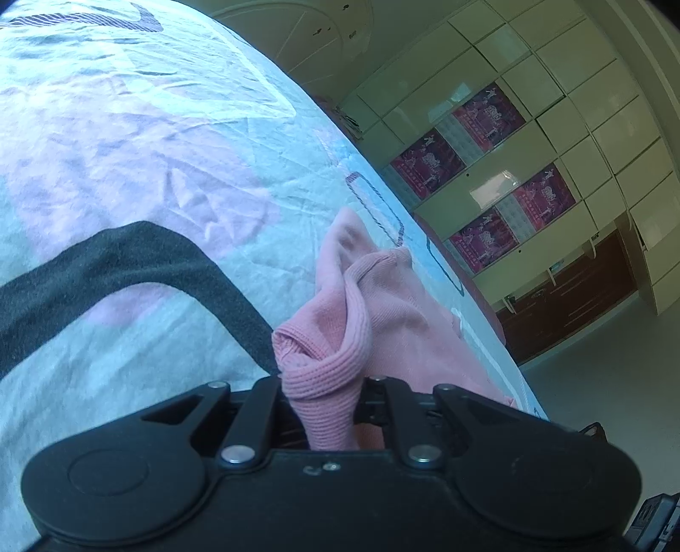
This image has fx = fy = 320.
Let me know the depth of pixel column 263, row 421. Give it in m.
0.073 m.
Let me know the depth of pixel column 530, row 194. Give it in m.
2.027 m.
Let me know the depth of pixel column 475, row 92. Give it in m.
1.824 m.
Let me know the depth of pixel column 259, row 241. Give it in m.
0.174 m.
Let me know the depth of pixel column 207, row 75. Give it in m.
0.230 m.
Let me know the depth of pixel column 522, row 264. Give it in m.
2.302 m.
